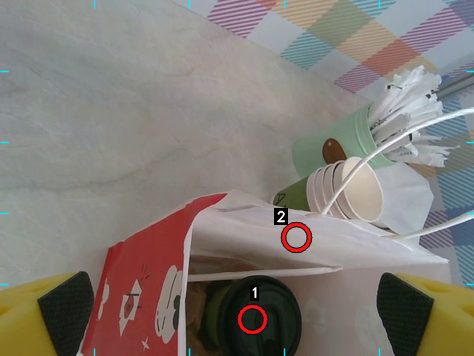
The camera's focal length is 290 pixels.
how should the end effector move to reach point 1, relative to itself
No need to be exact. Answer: right 0.02 m, down 0.16 m and forward 0.11 m
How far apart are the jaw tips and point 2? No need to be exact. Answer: approximately 0.15 m
